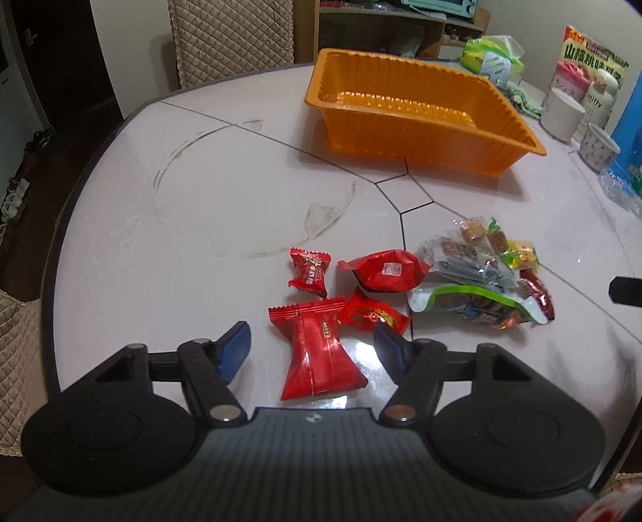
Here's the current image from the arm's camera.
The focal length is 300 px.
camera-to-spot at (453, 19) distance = 90.4 cm
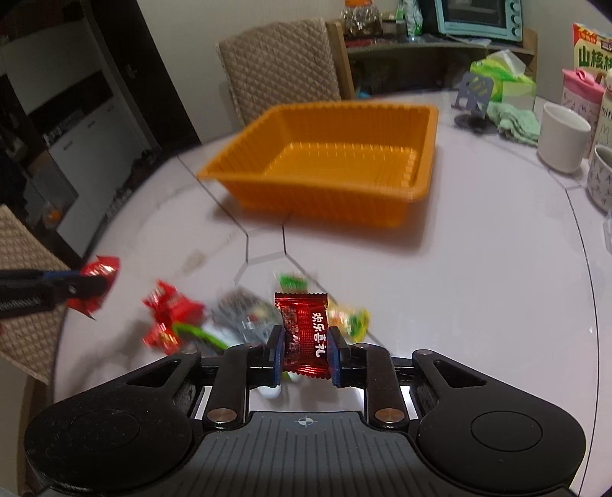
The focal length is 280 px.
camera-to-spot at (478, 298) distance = 22.2 cm
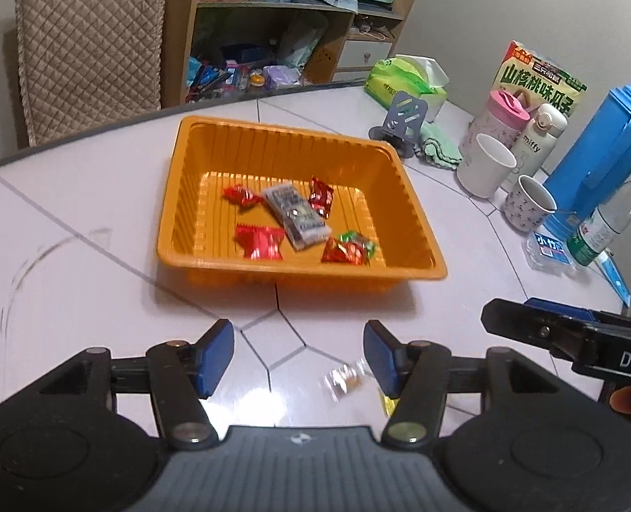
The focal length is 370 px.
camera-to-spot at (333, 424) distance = 30.1 cm
